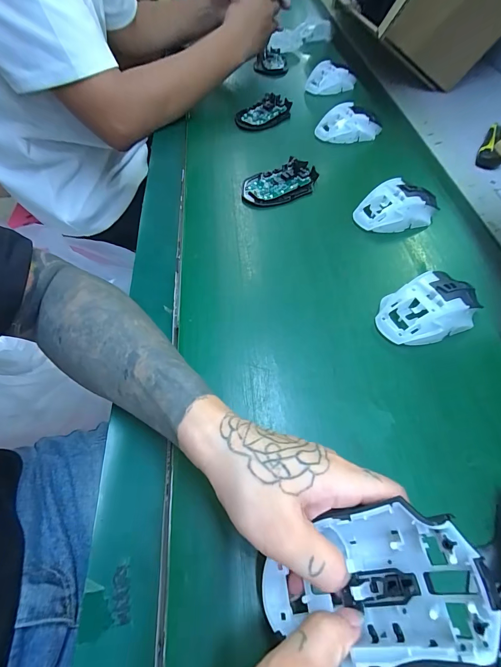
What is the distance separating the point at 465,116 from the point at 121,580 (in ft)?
2.879

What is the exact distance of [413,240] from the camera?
0.413m

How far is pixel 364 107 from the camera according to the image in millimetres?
577

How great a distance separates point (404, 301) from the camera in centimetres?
32.6

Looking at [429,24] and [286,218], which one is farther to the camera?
[429,24]

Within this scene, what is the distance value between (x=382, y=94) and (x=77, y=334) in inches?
27.58

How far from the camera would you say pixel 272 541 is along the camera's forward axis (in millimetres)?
167

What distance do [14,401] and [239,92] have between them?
69.2 centimetres

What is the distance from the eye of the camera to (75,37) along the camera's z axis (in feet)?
1.409

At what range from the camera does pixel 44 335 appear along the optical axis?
26.9 cm

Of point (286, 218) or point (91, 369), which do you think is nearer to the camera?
point (91, 369)

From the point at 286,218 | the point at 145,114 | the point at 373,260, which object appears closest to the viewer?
the point at 373,260

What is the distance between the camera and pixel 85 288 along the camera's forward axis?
0.273 meters

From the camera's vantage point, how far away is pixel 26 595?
28.7 cm

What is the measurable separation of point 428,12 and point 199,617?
89.0cm

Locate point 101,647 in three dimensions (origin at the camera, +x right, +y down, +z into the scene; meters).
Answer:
(-0.093, 0.196, 0.202)

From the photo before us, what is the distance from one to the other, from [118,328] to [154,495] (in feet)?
0.442

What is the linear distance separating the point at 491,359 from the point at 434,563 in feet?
0.732

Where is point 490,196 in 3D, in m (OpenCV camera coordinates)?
(0.350, -0.200, 0.471)

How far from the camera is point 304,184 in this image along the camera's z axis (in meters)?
0.468

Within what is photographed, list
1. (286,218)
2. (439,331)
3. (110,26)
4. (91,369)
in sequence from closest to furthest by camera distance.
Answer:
(91,369)
(439,331)
(286,218)
(110,26)

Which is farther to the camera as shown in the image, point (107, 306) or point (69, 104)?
point (69, 104)

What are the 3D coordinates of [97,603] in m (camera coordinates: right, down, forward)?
(-0.101, 0.179, 0.215)
